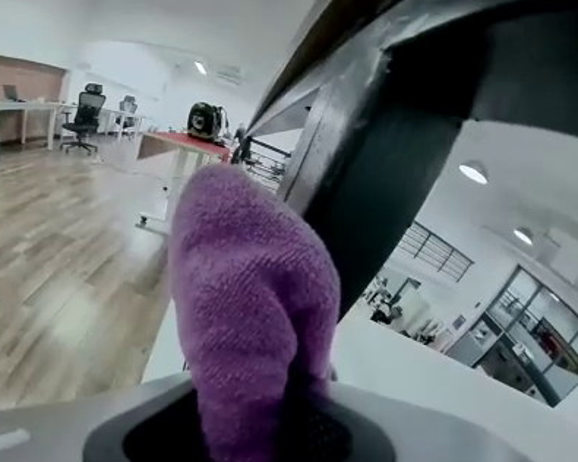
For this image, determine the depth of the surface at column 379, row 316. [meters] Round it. It's roughly 7.7 m from the lens.
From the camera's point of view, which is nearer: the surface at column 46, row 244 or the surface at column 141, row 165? The surface at column 46, row 244 is closer.
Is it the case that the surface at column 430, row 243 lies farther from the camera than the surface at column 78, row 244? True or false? true
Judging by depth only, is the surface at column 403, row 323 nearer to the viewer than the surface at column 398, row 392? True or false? false
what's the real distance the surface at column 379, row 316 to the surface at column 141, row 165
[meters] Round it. It comes to 8.6 m.
